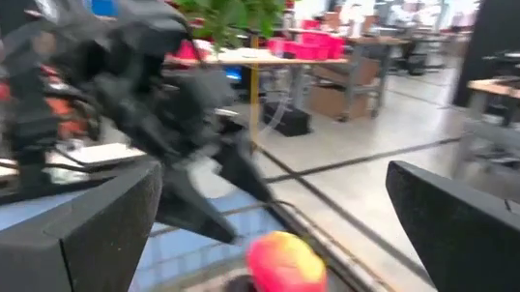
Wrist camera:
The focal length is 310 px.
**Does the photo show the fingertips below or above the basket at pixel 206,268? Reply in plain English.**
The fingertips appear above the basket at pixel 206,268 in the photo.

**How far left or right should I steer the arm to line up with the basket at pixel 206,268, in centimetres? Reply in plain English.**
The side offset from the fingertips to the basket at pixel 206,268 works out to 6.1 centimetres to the left.

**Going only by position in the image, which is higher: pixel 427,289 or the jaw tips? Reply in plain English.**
The jaw tips are higher in the image.

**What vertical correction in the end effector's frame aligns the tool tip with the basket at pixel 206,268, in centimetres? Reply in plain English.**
The gripper's vertical error to the basket at pixel 206,268, expressed in its own frame, is 27.9 centimetres down.

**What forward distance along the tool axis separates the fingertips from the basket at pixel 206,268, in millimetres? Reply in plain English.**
Moving straight along its axis, the tool tip reaches the level of the basket at pixel 206,268 after 224 millimetres.

